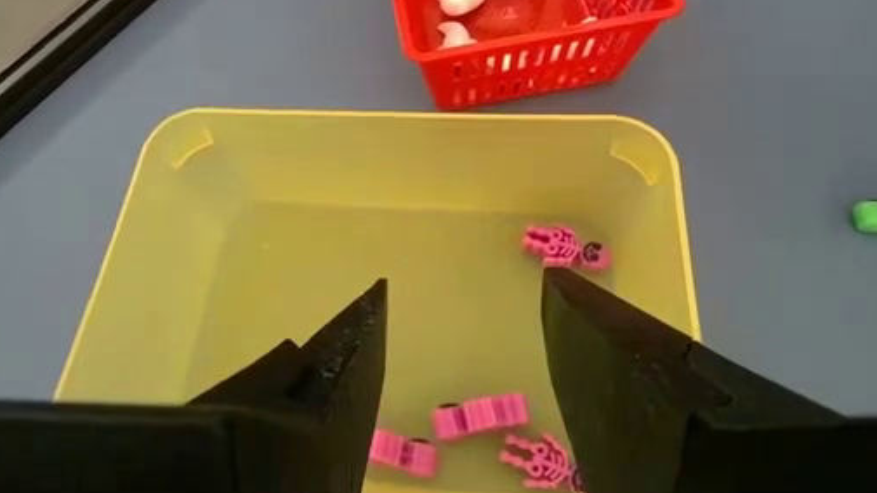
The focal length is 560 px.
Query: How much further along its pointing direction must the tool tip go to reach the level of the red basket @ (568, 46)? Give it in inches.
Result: About 5.6in along the axis.
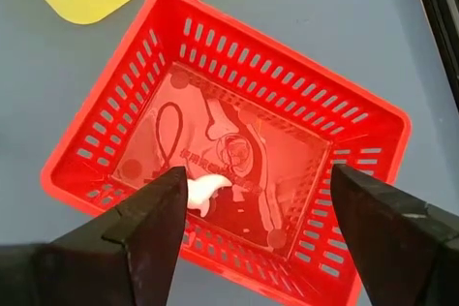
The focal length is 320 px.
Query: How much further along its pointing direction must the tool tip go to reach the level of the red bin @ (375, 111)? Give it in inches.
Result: About 2.7in along the axis.
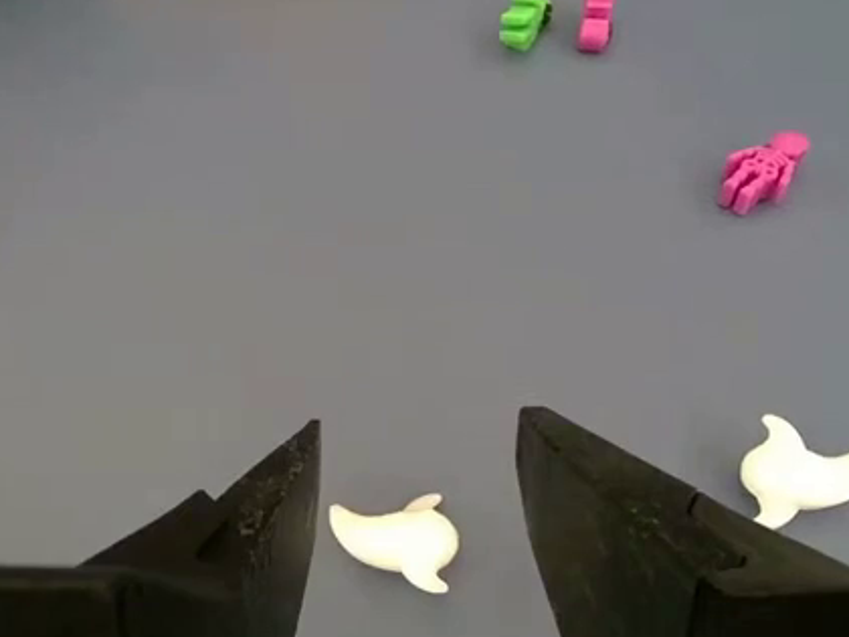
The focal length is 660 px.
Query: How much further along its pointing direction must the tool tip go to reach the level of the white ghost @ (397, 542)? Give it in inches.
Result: About 1.0in along the axis.
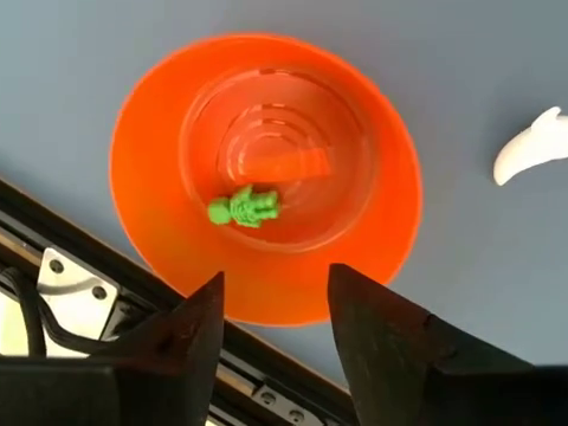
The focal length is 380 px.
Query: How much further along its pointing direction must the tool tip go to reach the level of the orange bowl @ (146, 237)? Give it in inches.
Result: About 2.4in along the axis.
